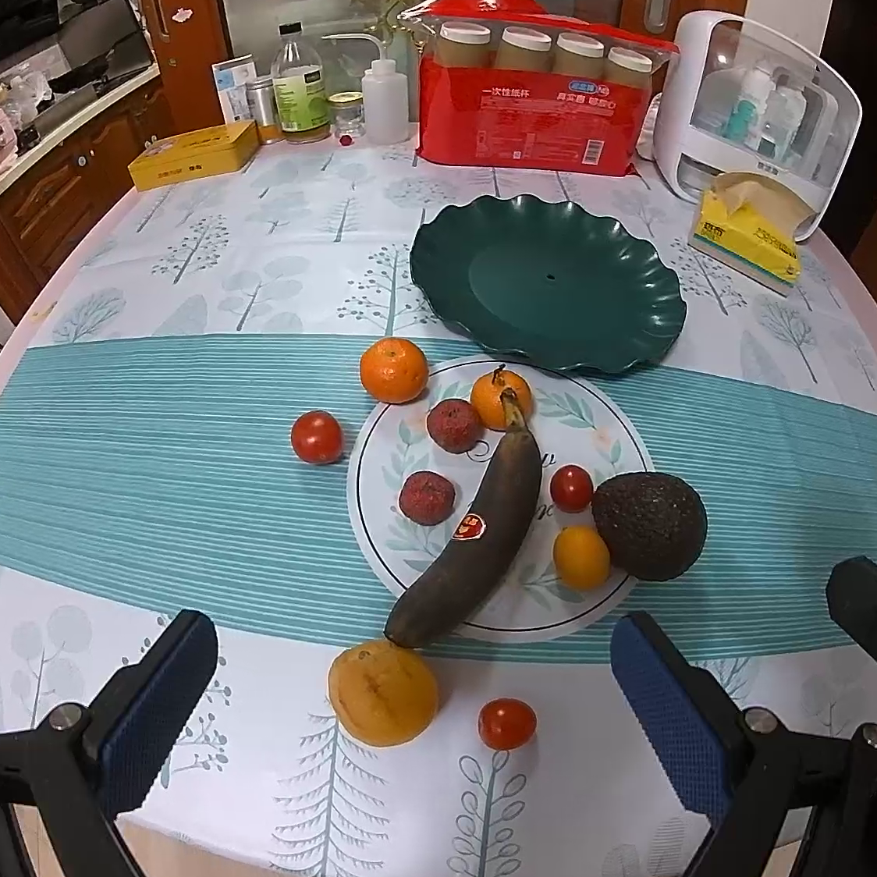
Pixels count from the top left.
[request] After releasing the blackened banana, which way in the camera image should the wrist move to get to the tissue pack, right or left?
[reply] right
[request] Counting pixel columns from the left edge, does the avocado sit in a lower-numbered column than the blackened banana?
[reply] no
[request] Is it wrong to say that the tangerine at pixel column 394, row 371 sits right of the tissue pack from the camera's point of view?
[reply] yes
